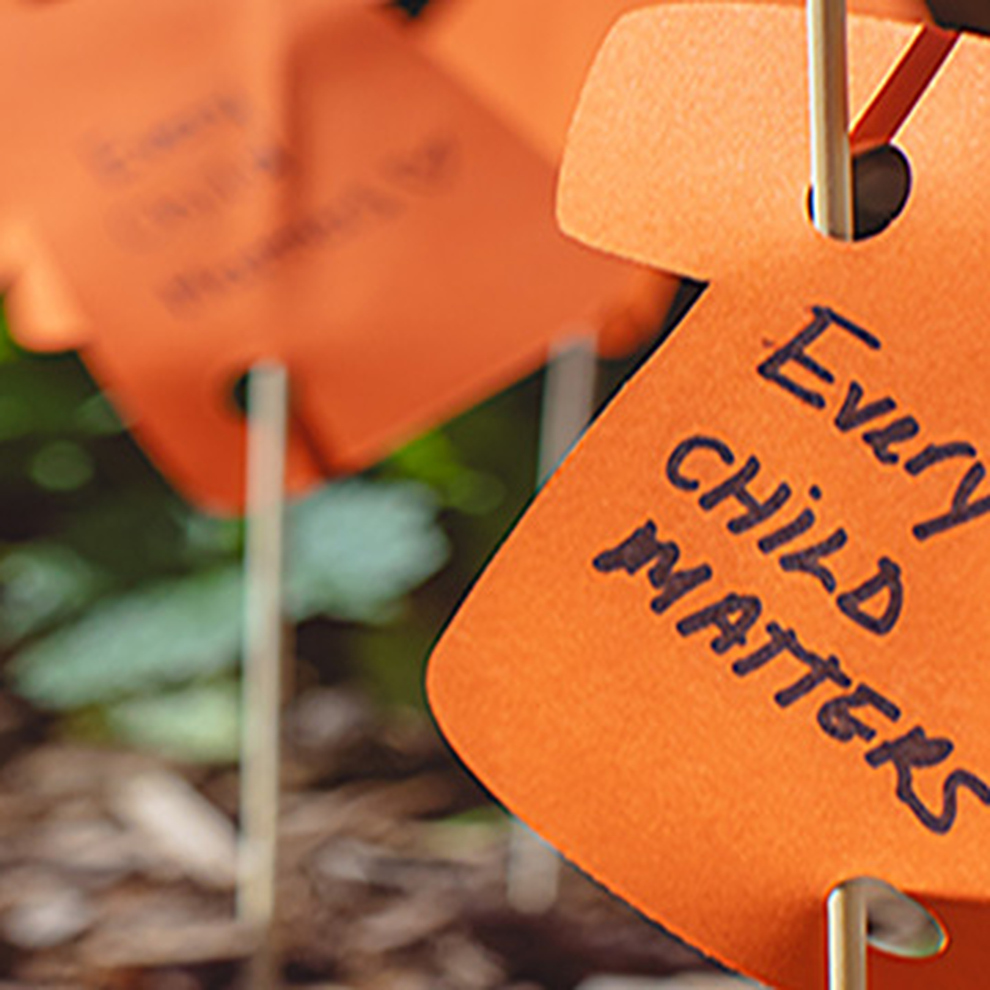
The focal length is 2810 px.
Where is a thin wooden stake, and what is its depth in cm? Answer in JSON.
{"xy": [551, 452], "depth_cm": 52.8}
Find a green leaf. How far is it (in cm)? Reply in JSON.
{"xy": [138, 644], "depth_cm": 68.4}
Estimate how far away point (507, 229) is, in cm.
38.2
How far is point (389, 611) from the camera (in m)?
0.676
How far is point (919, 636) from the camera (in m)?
0.260
